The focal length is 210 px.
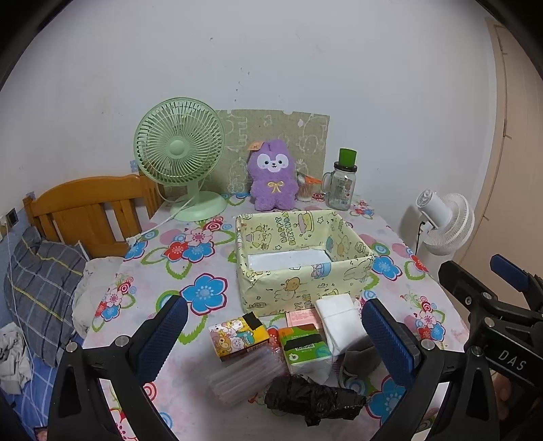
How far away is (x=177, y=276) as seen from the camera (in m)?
0.365

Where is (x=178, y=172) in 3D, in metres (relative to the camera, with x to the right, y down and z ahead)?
(-0.218, -0.148, 0.426)

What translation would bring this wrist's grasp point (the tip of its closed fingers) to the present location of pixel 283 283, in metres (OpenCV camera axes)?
(0.013, 0.024, 0.127)

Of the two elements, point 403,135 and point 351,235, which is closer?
point 351,235

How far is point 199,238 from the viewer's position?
0.475m

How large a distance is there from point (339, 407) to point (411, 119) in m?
0.908

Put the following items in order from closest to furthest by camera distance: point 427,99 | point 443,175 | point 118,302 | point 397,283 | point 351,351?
point 351,351 → point 118,302 → point 397,283 → point 427,99 → point 443,175

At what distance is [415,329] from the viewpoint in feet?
0.900

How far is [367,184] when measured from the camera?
2.418 feet

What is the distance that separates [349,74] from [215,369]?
832 mm

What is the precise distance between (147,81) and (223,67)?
252 mm

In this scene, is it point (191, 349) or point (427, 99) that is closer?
point (191, 349)

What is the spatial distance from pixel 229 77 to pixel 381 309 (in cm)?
67.7

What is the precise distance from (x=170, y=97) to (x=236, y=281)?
59.2 centimetres

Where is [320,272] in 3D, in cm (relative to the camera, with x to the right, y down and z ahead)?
(6.1, 4.7, 26.6)

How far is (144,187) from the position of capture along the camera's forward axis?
1.950 feet

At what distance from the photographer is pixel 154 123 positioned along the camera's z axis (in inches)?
13.67

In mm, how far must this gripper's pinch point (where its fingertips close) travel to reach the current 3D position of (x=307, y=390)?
157

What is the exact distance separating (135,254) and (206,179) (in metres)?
0.362

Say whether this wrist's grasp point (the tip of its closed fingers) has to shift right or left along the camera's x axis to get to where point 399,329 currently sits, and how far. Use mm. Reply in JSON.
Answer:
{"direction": "right", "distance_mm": 57}

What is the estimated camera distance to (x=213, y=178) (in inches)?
26.27

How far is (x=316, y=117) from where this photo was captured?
58.6 centimetres

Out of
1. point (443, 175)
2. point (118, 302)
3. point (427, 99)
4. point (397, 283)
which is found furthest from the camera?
point (443, 175)

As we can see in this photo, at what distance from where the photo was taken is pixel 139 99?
0.461 m

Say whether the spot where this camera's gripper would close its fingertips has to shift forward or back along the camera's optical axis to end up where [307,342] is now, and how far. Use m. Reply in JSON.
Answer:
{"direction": "forward", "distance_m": 0.104}

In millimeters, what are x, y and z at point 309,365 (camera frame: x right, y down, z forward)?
(41, 148, 206)

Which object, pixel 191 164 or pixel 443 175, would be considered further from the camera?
pixel 443 175
